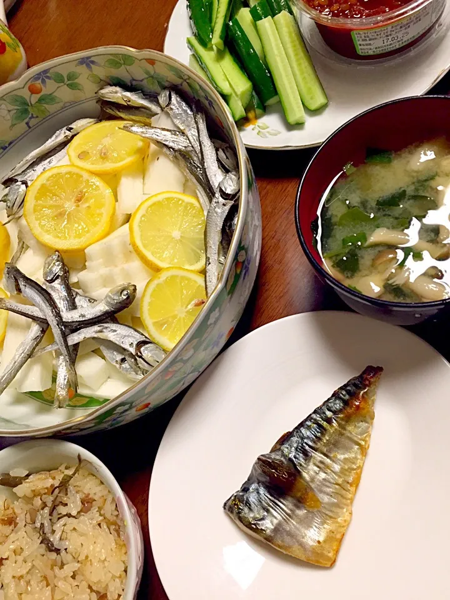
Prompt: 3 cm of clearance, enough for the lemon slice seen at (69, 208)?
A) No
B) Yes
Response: A

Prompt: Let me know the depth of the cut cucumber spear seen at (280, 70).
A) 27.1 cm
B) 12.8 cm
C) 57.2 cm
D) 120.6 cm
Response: C

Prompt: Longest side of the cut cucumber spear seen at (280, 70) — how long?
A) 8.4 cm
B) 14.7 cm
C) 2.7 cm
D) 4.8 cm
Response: A

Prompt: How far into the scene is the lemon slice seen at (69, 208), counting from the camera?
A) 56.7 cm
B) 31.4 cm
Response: A

